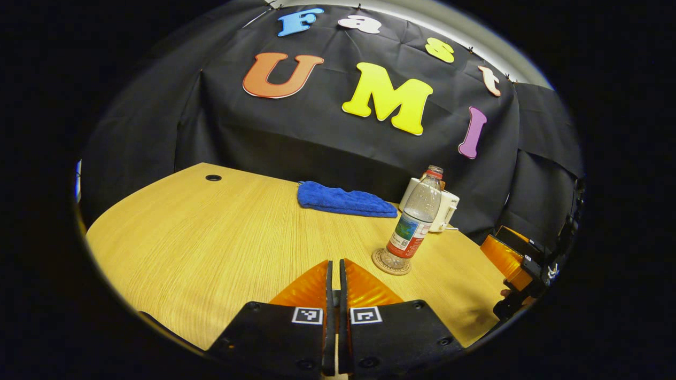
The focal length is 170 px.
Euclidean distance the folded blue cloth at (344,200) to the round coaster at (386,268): 11 in
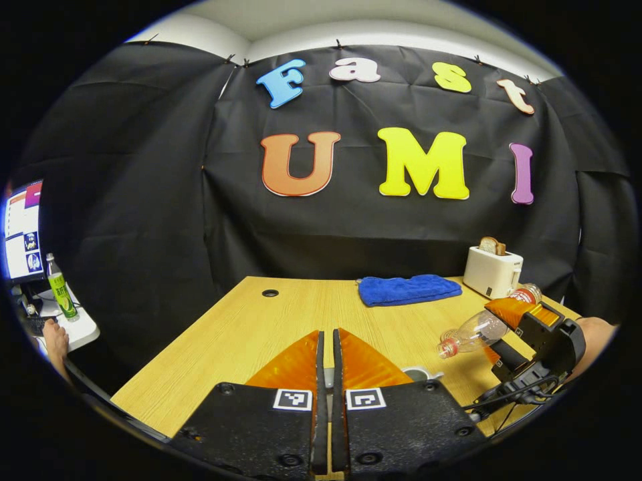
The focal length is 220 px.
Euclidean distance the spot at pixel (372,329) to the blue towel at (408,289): 9 in
